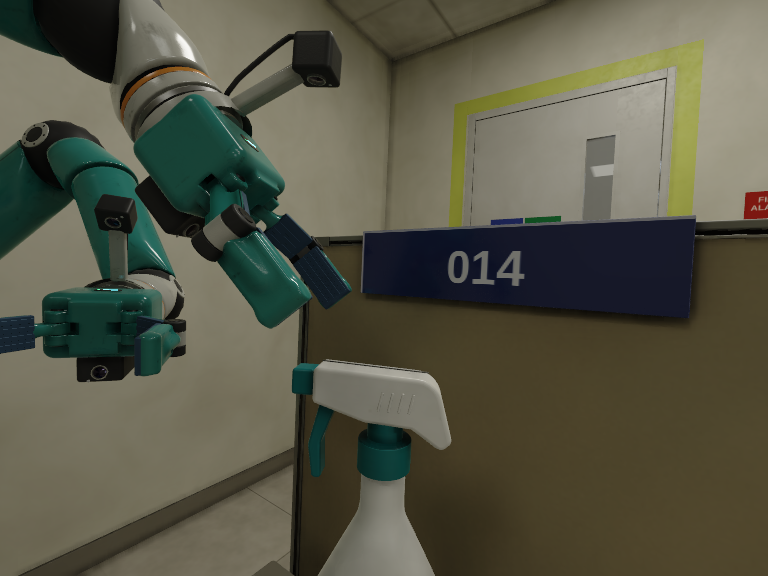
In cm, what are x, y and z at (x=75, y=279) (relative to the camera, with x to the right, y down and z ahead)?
(-103.5, -2.9, 119.5)

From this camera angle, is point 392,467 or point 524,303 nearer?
point 392,467

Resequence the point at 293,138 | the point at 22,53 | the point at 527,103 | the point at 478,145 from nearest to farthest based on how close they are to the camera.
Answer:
the point at 22,53 → the point at 293,138 → the point at 527,103 → the point at 478,145

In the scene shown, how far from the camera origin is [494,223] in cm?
216.2

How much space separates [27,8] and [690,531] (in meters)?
0.507

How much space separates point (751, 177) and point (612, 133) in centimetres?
59.2

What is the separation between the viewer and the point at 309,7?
6.392 feet

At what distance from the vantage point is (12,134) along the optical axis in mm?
1058

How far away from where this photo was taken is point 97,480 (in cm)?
127.5

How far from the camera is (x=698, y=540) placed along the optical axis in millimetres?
224

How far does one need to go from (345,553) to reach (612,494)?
0.617 feet

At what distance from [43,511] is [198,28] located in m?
1.863

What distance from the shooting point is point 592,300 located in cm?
25.1

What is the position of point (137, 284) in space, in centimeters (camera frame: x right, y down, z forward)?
(-22.9, -0.3, 33.1)

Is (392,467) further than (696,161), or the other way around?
(696,161)

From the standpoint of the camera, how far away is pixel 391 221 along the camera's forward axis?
8.532 feet

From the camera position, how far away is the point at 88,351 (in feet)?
0.904

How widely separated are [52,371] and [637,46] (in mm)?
2819

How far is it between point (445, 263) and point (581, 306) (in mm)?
112

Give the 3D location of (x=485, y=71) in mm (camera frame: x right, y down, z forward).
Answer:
(627, -1337, 2200)

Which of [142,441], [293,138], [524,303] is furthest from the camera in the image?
[293,138]

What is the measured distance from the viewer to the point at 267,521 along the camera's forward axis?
153.8 centimetres

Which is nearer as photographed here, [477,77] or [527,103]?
[527,103]
